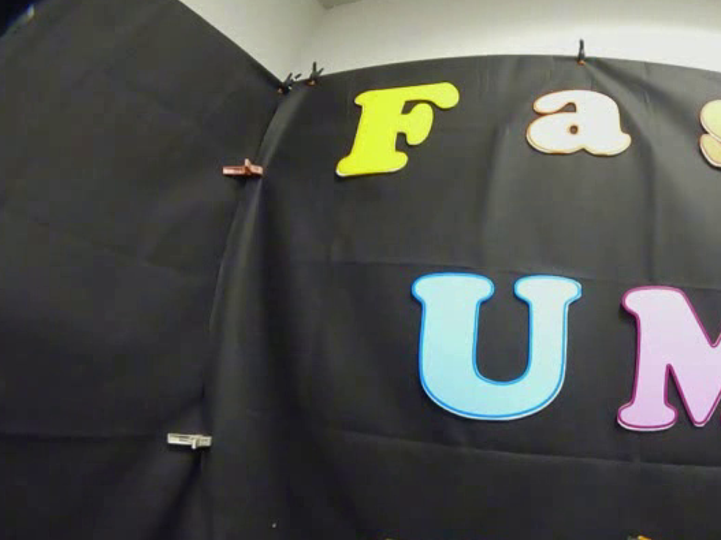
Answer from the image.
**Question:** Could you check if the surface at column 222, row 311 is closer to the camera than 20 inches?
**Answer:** no

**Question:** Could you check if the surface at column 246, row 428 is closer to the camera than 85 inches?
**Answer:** yes

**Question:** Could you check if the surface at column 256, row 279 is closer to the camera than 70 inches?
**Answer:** yes

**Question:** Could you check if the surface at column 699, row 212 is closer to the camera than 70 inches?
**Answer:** yes

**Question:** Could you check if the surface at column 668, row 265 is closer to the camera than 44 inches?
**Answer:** yes

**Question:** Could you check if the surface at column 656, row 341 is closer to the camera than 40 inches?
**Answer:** yes

